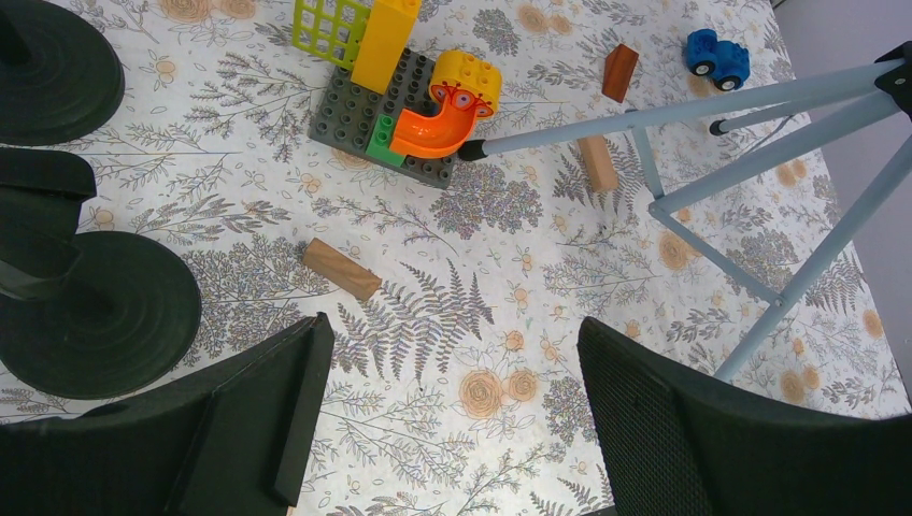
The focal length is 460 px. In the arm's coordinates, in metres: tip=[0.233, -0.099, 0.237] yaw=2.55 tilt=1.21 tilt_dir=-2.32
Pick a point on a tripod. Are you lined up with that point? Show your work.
Tripod: pixel (875, 83)
Where the gripper would land if lowered straight down: (339, 370)
Offset right in the image ≈ 0.274 m
Offset up in the image ≈ 0.166 m
Image right, in the arm's axes = (cos(yaw), sin(yaw)) = (cos(2.55), sin(2.55)) = (-0.830, 0.558)
Image up, in the arm's axes = (-sin(yaw), cos(yaw)) = (-0.558, -0.830)
Move = offset right · image right + offset up · image up = 0.274 · (-0.830, 0.558) + 0.166 · (-0.558, -0.830) = (-0.320, 0.015) m
New position = tip + move = (0.233, -0.099) + (-0.320, 0.015) = (-0.087, -0.084) m
Distance to move = √((-0.320)² + 0.015²) = 0.320 m
Lined up (within 0.02 m)? 0.320 ≥ 0.02, so no
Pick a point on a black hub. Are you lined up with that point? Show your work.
Black hub: pixel (61, 72)
Where the gripper would land if lowered straight down: (339, 370)
Offset right in the image ≈ -0.210 m
Offset up in the image ≈ 0.195 m
Image right, in the arm's axes = (cos(yaw), sin(yaw)) = (cos(2.55), sin(2.55)) = (-0.830, 0.558)
Image up, in the arm's axes = (-sin(yaw), cos(yaw)) = (-0.558, -0.830)
Move = offset right · image right + offset up · image up = -0.210 · (-0.830, 0.558) + 0.195 · (-0.558, -0.830) = (0.065, -0.279) m
New position = tip + move = (0.233, -0.099) + (0.065, -0.279) = (0.298, -0.378) m
Distance to move = √(0.065² + (-0.279)²) = 0.286 m
Lined up (within 0.02 m)? 0.286 ≥ 0.02, so no
